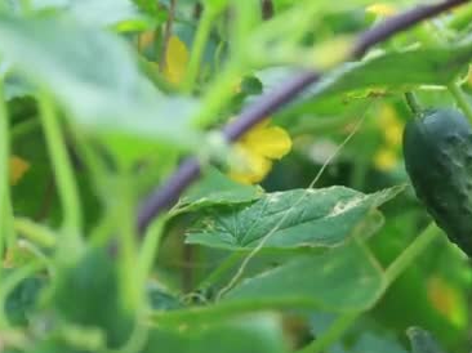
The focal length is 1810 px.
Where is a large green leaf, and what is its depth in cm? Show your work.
Pixel: (299, 287)
Edge pixels: (155, 318), (382, 272)
Size in pixels = √((382 - 155)² + (318 - 272)²) = 232 px
Actual size ≈ 10.1 cm
Depth = focal length · actual size / size in pixels = 1810 · 10.1 / 232 = 78.8 cm
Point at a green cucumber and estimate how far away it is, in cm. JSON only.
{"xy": [463, 190], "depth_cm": 104.1}
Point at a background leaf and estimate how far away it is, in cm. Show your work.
Pixel: (289, 218)
Edge pixels: (186, 238), (400, 190)
Size in pixels = √((400 - 186)² + (238 - 190)²) = 219 px
Actual size ≈ 12.5 cm
Depth = focal length · actual size / size in pixels = 1810 · 12.5 / 219 = 103.3 cm
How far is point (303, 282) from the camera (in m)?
0.792
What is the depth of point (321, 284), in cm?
78.7
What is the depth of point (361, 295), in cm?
78.0
